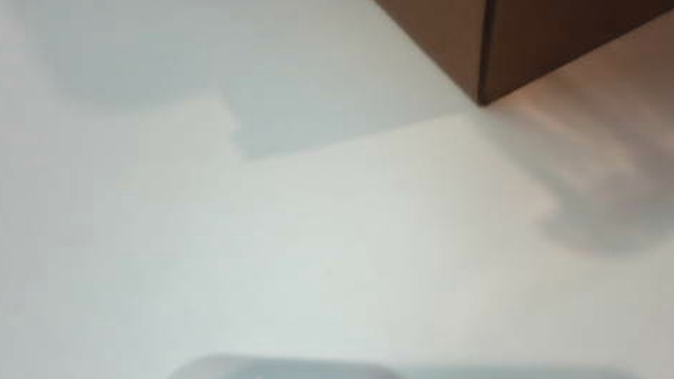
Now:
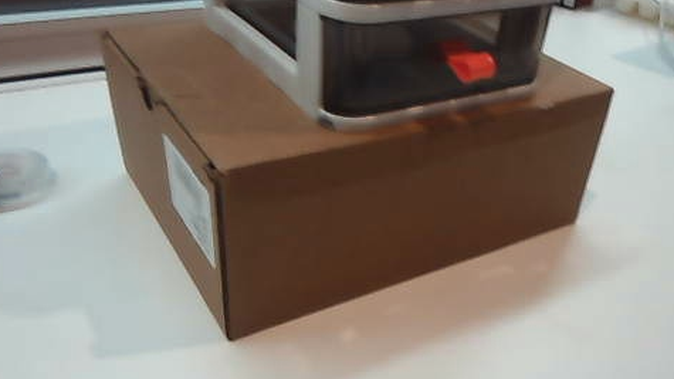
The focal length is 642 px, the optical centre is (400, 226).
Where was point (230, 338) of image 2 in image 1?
[482, 101]
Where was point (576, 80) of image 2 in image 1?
out of view
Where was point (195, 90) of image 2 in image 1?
out of view
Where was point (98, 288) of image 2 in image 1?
[215, 31]
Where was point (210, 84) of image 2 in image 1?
out of view
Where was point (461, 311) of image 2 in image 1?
out of view
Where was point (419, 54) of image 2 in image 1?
out of view
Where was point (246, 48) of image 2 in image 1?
out of view
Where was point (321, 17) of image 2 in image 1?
out of view
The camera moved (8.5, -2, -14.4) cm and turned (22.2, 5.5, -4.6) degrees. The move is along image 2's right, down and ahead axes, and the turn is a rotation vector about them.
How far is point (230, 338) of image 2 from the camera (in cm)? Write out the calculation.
Match in image 1: (482, 101)
Lens distortion: small
Corrected for the turn = (482, 101) rotated by (-22.2, -5.5, 4.6) degrees = (419, 357)
Shift in x = 419 − 230 = 189 px
Pixels from centre = 419 − 400 = 19 px
Depth = (focal length × move right − pixels from centre × move ahead) / shift = (642 × 8.5 − 19 × (-14.4)) / 189 = (5457 − (-273.6)) / 189 = 5730.6 / 189 = 30.3 cm
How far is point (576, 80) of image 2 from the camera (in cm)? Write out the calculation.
Match in image 1: out of view, so can't triangulate
Estimated depth ≈ 37.4 cm
